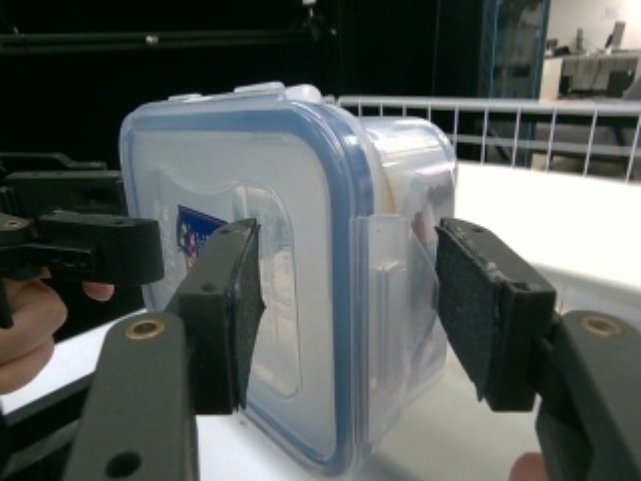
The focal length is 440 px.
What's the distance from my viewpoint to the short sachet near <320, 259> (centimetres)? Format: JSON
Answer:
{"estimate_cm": null}
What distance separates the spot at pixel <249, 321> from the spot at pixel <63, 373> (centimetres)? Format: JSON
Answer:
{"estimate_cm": 47.2}
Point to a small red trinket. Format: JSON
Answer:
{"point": null}
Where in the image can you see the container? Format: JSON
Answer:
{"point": [243, 201]}
